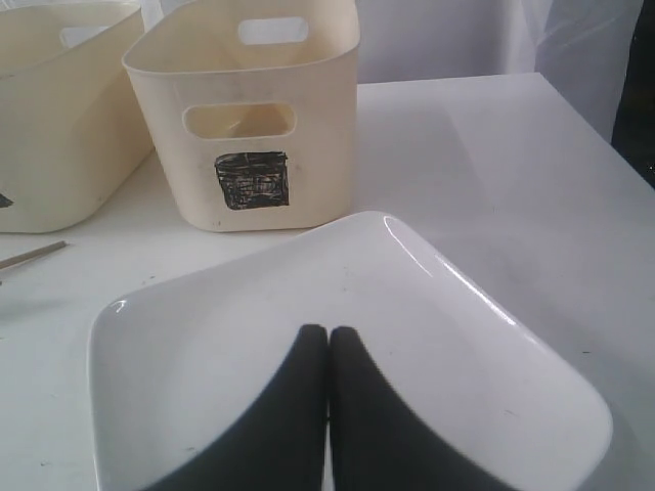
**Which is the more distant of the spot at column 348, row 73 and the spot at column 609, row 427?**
the spot at column 348, row 73

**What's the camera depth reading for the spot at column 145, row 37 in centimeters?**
39.1 cm

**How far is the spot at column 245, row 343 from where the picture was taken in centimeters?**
32.6 cm

